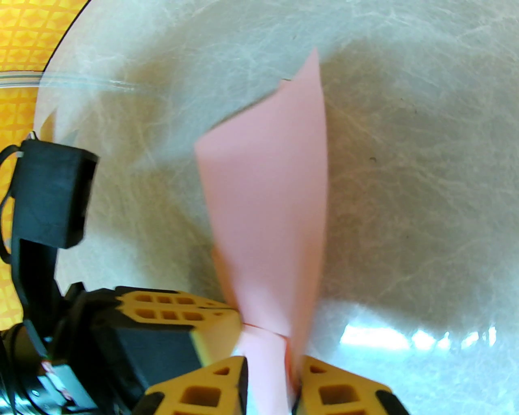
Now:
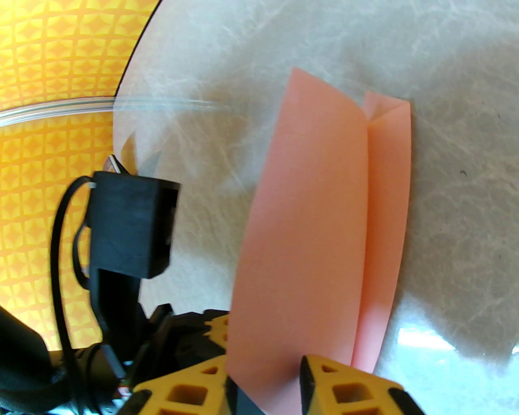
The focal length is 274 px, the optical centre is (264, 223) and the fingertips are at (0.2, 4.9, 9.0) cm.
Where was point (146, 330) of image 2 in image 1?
[62, 306]
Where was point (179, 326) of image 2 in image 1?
[93, 301]
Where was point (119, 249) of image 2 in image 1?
[40, 218]
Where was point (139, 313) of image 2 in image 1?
[55, 289]
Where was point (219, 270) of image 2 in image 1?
[128, 250]
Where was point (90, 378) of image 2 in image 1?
[15, 360]
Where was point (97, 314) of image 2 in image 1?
[18, 288]
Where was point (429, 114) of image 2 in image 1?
[345, 105]
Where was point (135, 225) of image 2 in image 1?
[56, 194]
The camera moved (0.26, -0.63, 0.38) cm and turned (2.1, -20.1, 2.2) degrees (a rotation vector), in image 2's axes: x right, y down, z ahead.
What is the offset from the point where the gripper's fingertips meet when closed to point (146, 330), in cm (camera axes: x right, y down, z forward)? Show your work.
Match in image 1: (62, 306)
Lens distortion: too large to triangulate
Depth by eye ≈ 13.2 cm
Right of the camera ≈ -6.6 cm
Down from the camera ≈ 5.9 cm
From the fingertips = (right, down, depth) - fingertips = (-6.6, 5.9, 13.2) - (0.2, 4.9, 9.0) = (-6.8, 1.0, 4.2) cm
Is that point where the fingertips would close? no
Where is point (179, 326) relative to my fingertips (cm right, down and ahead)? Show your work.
Match in image 1: (93, 301)
Lens distortion: too large to triangulate
Depth by eye ≈ 12.7 cm
Right of the camera ≈ -4.3 cm
Down from the camera ≈ 5.3 cm
From the fingertips = (right, down, depth) - fingertips = (-4.3, 5.3, 12.7) - (0.2, 4.9, 9.0) = (-4.5, 0.4, 3.7) cm
Is that point where the fingertips would close? no
